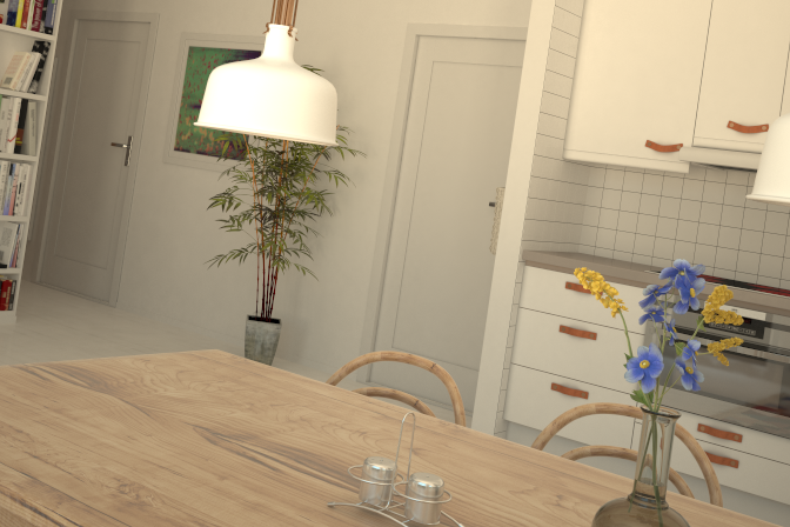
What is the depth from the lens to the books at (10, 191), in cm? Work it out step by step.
Edges: (13, 162), (6, 214)
Actual size parallel to the image plane ≈ 30.2 cm
Apparent size = √((13 − 6)² + (214 − 162)²) = 52 px
Focal length ≈ 1040 px
Depth = focal length × actual size ÷ apparent size = 1040 × 30.2 ÷ 52 = 604.0 cm
